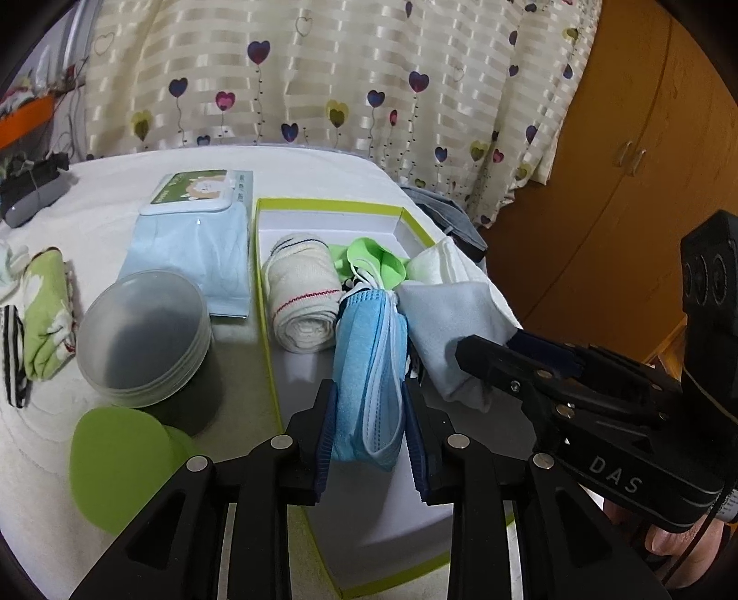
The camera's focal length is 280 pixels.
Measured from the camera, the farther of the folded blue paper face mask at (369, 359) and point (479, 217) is point (479, 217).
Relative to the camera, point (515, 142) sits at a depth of 68 centimeters.
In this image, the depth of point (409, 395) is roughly 10 centimeters.
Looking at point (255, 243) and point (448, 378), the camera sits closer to point (448, 378).
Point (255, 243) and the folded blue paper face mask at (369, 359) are 12 centimeters apart.
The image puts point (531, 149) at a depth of 68 centimeters.
